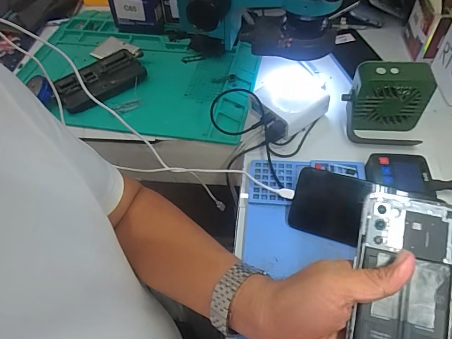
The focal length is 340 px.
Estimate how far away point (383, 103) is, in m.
0.435
